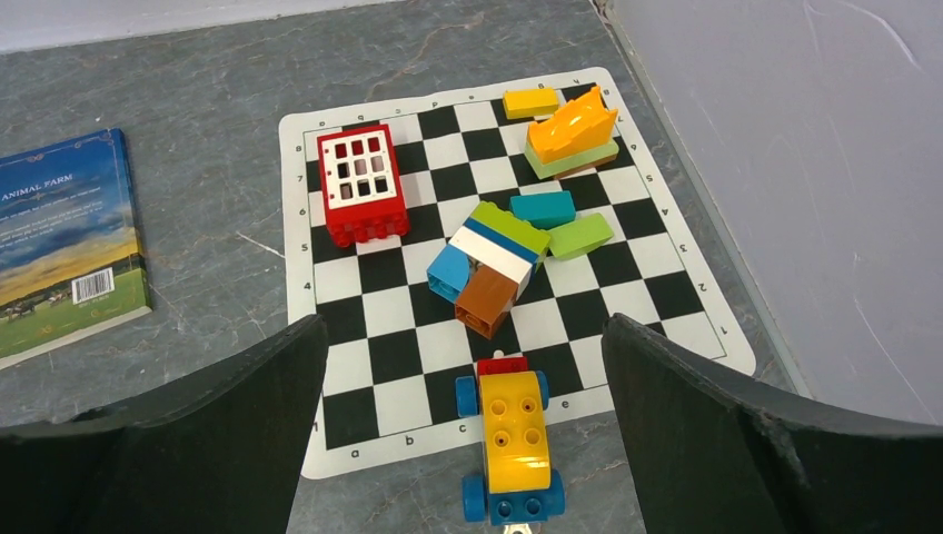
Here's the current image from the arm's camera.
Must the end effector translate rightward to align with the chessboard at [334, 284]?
No
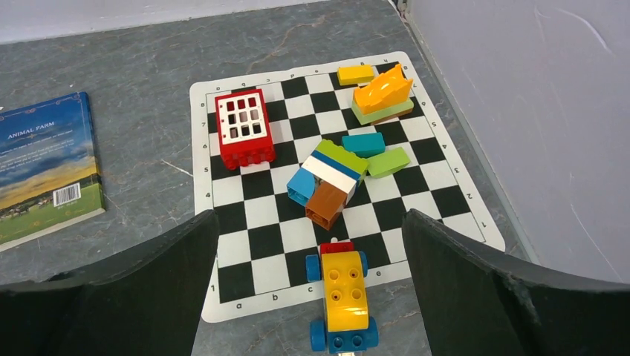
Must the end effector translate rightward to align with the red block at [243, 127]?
No
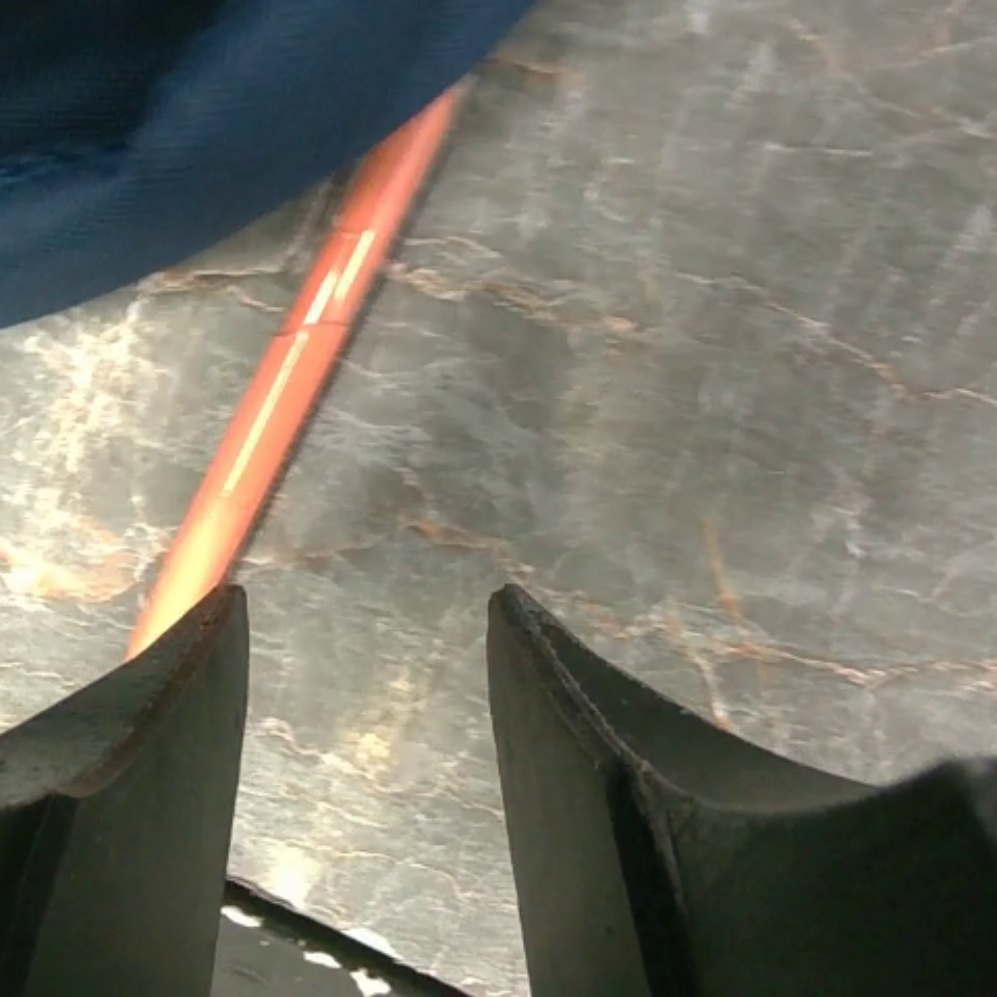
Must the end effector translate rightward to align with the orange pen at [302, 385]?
No
